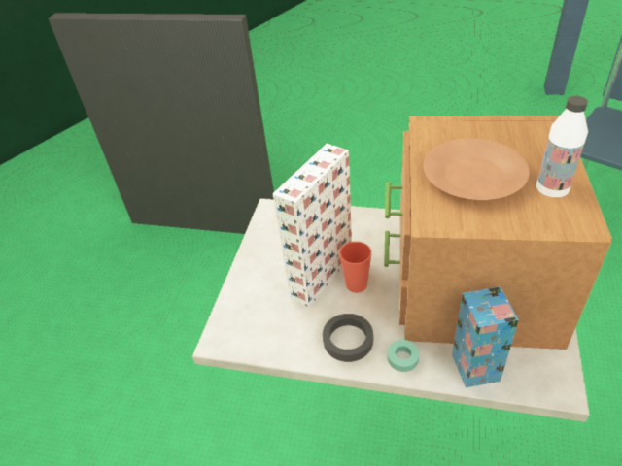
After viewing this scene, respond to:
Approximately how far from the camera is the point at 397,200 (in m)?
2.888

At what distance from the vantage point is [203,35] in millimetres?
2070

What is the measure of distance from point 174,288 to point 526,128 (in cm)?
185.2

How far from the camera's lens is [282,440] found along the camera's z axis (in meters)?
1.978

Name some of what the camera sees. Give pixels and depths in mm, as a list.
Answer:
- cup (356, 271): 1167 mm
- box (314, 222): 1090 mm

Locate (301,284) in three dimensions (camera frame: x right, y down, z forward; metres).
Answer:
(-0.020, 0.111, 1.166)

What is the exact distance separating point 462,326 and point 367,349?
0.202 metres

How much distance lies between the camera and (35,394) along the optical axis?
7.210ft

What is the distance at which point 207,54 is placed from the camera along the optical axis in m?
2.123

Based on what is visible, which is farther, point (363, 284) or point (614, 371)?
point (614, 371)

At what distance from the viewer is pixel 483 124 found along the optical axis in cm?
114.8

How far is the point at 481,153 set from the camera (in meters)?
1.063

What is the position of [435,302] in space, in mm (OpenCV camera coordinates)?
(235, 131, 1030)

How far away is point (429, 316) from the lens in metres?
1.063

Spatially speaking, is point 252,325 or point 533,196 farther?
point 252,325

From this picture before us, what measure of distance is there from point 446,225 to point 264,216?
616mm

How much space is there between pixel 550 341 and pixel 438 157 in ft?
1.376

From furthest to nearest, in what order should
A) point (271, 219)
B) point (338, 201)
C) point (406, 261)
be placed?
point (271, 219)
point (338, 201)
point (406, 261)
